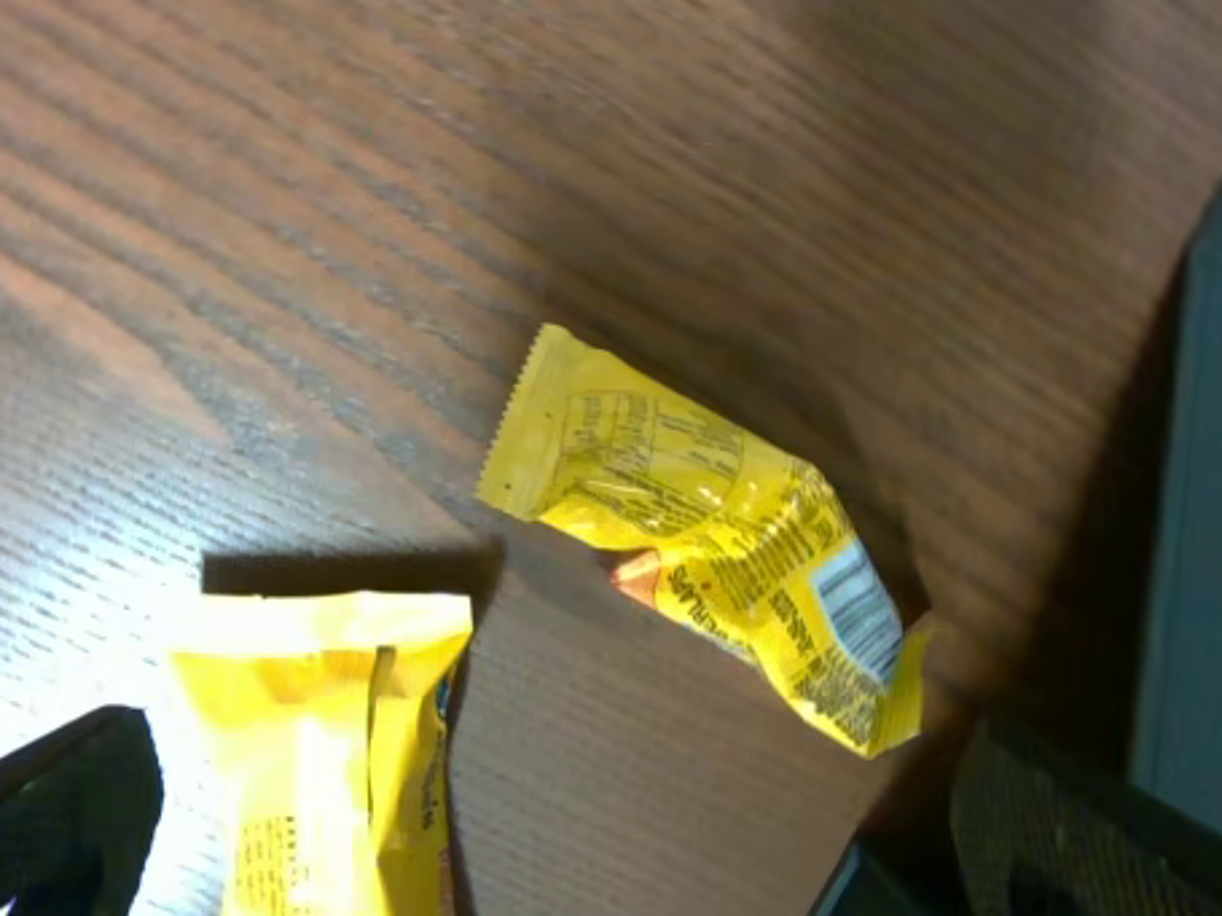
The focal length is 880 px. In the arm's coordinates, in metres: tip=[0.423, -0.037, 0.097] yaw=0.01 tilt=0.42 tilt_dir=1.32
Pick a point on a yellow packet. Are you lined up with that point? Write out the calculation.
Yellow packet: pixel (619, 463)
Where the gripper would land: (493, 570)
Gap right in the picture ≈ 0.022 m
Gap up in the picture ≈ 0.028 m
Picture right, in the arm's axes = (cos(yaw), sin(yaw)) = (cos(0.01), sin(0.01)) = (1.000, 0.010)
Picture up, in the arm's axes = (-sin(yaw), cos(yaw)) = (-0.010, 1.000)
Move = gap right × picture right + gap up × picture up = 0.022 × (1.000, 0.010) + 0.028 × (-0.010, 1.000) = (0.022, 0.028) m
Goal = tip + move = (0.423, -0.037) + (0.022, 0.028) = (0.445, -0.009) m
Distance to move = √(0.022² + 0.028²) = 0.036 m
Lined up (within 0.02 m)? 0.036 ≥ 0.02, so no
